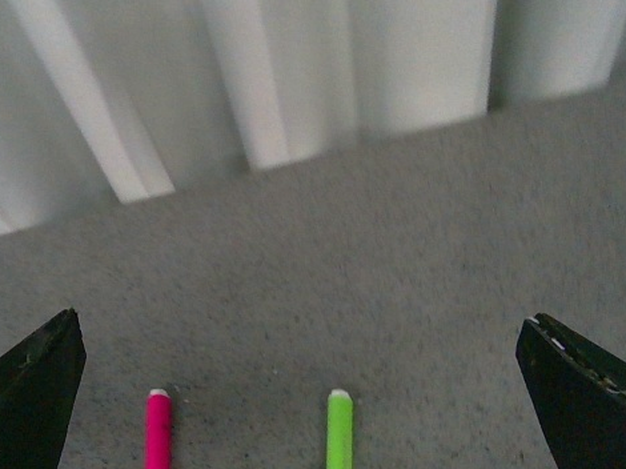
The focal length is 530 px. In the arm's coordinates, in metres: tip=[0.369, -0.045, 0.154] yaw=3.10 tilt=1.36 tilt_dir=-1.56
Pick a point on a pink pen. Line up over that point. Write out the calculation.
Pink pen: pixel (156, 455)
Spot straight below the gripper: below the image
Error right in the image ≈ -0.127 m
Error up in the image ≈ 0.084 m
Image right, in the arm's axes = (cos(yaw), sin(yaw)) = (cos(3.10), sin(3.10)) = (-0.999, 0.042)
Image up, in the arm's axes = (-sin(yaw), cos(yaw)) = (-0.042, -0.999)
Move = error right × image right + error up × image up = -0.127 × (-0.999, 0.042) + 0.084 × (-0.042, -0.999) = (0.123, -0.089) m
Goal = tip + move = (0.369, -0.045) + (0.123, -0.089) = (0.492, -0.134) m
Distance to move = √(0.123² + (-0.089)²) = 0.152 m
Lined up to begin with (within 0.02 m)? 0.152 ≥ 0.02, so no
